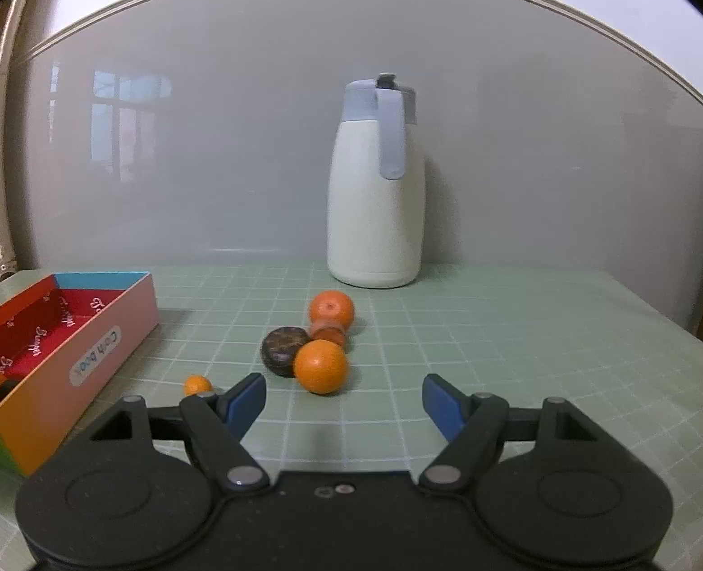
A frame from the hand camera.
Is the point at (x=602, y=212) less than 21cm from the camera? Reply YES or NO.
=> NO
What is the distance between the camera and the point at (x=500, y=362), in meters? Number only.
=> 0.265
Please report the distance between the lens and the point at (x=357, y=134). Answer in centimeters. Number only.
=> 35.6
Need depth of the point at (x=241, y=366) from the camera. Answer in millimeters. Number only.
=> 253
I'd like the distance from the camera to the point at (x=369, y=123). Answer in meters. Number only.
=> 0.346
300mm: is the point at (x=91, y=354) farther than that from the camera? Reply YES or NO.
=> NO
